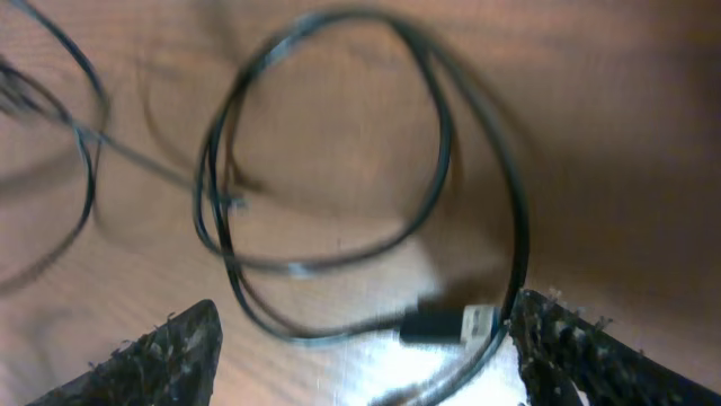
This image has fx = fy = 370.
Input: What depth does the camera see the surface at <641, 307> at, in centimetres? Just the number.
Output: 12.6
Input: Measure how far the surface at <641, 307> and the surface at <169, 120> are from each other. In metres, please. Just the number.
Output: 0.282
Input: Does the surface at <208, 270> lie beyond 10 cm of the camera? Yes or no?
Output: Yes.
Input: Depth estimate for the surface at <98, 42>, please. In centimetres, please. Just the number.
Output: 31.4
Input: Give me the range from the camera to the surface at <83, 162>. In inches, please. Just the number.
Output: 11.8
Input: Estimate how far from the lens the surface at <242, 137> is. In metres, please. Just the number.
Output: 0.222
